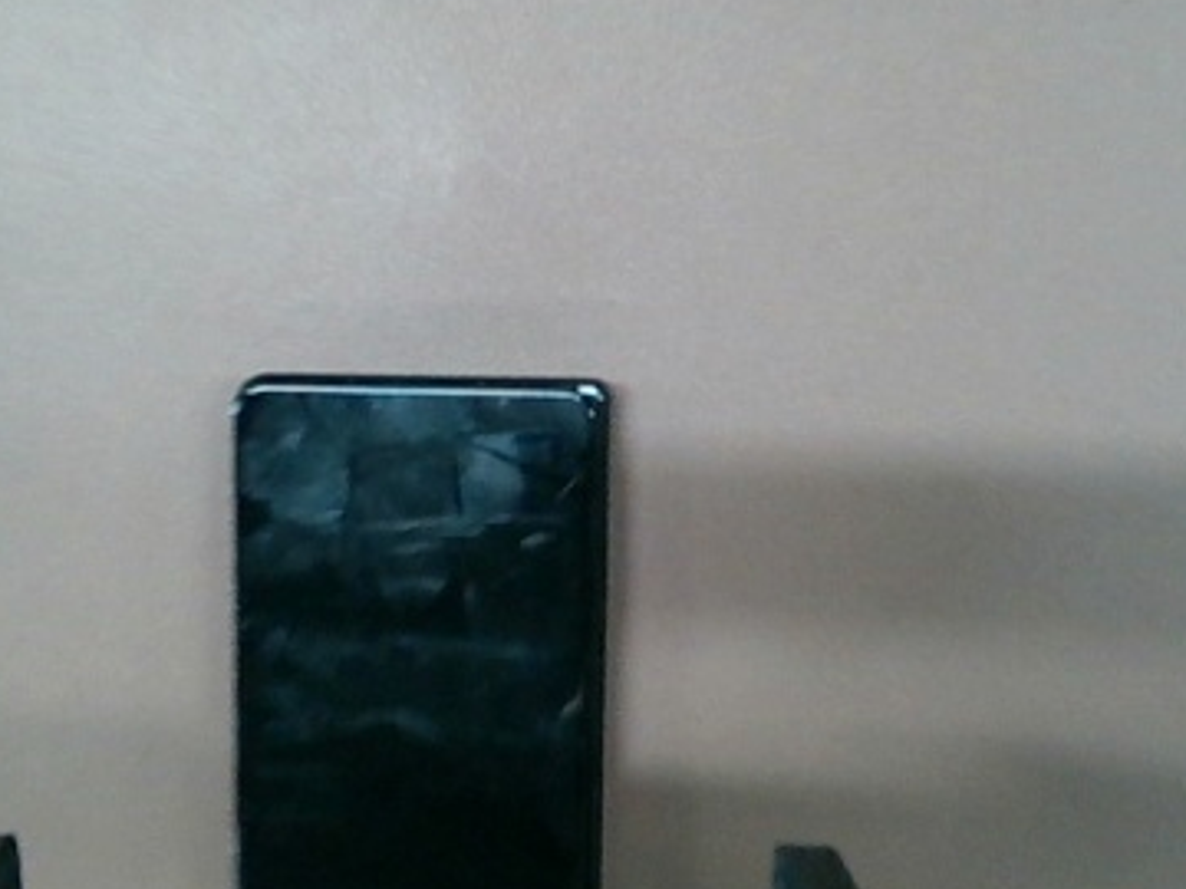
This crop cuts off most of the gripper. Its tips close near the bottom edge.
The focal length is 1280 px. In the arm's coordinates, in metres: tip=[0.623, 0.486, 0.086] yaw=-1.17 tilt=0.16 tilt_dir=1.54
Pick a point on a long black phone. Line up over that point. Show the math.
Long black phone: at (420, 755)
Going straight down, the gripper lands at: (489, 711)
Error right in the picture ≈ -0.014 m
Error up in the picture ≈ -0.009 m
Picture right, in the arm's axes = (cos(yaw), sin(yaw)) = (cos(-1.17), sin(-1.17)) = (0.390, -0.921)
Picture up, in the arm's axes = (-sin(yaw), cos(yaw)) = (0.921, 0.390)
Move = error right * picture right + error up * picture up = -0.014 * (0.390, -0.921) + (-0.009) * (0.921, 0.390) = (-0.014, 0.009) m
New position = tip + move = (0.623, 0.486) + (-0.014, 0.009) = (0.609, 0.495) m
Distance to move = sqrt((-0.014)^2 + 0.009^2) = 0.017 m
Lined up already (within 0.02 m)? 0.017 < 0.02, so yes
